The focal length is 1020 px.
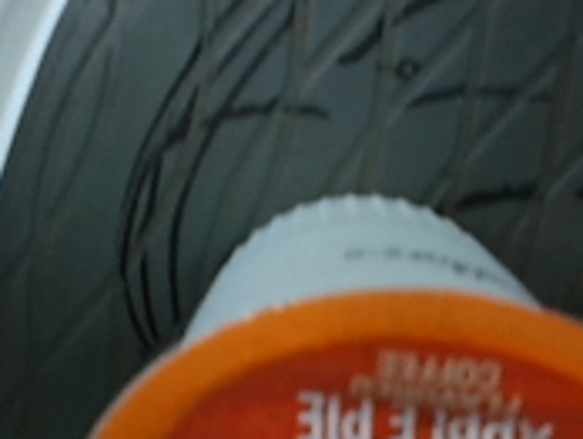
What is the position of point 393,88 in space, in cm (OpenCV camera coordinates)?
(1.1, -1.4, 10.9)

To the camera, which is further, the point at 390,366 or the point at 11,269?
the point at 11,269

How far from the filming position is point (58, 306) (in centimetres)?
11.8

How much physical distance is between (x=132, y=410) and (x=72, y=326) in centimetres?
4.8

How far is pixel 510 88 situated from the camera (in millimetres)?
109

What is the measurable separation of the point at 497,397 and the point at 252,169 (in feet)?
0.15

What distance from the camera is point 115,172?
0.368 ft

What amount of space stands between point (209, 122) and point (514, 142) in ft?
0.11

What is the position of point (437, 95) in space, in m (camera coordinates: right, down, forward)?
(0.016, -0.013, 0.109)

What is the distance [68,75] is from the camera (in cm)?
10.9

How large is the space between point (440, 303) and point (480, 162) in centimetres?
4.5

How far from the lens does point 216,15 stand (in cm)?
10.7

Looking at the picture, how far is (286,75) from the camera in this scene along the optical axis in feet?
0.36

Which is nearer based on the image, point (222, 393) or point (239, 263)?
point (222, 393)

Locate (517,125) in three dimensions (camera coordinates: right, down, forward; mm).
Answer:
(24, -10, 110)

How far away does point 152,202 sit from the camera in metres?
0.11

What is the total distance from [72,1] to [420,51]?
37mm

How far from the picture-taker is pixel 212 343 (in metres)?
0.07

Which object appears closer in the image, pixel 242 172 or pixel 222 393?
pixel 222 393

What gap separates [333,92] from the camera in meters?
0.11

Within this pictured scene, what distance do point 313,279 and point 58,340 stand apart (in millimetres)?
51
